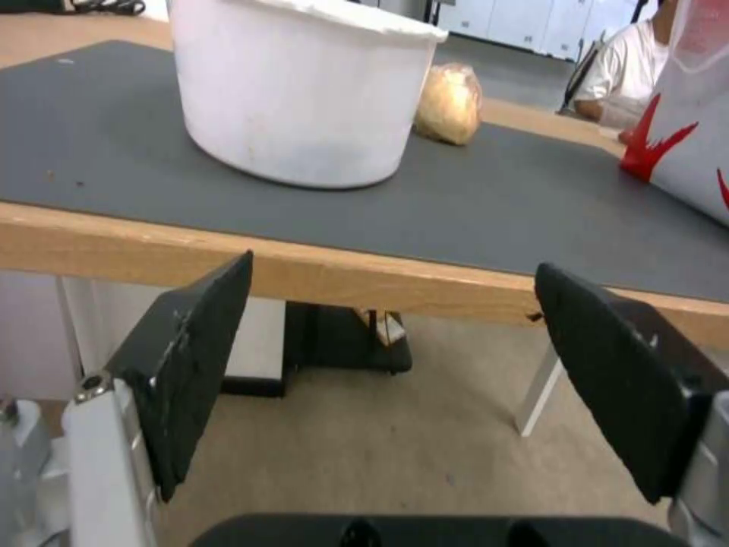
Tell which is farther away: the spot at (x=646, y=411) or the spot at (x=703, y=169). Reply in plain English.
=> The spot at (x=703, y=169) sits farther back.
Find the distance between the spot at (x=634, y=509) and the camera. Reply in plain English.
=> That's 113.1cm.
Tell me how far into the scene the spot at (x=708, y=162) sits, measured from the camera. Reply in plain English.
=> The spot at (x=708, y=162) sits about 42.3cm away.
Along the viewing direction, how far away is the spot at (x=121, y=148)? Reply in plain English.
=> The spot at (x=121, y=148) sits about 28.1cm away.
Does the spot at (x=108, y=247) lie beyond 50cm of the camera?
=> no
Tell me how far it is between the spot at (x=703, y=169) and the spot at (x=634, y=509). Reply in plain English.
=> That's roughly 104.5cm.
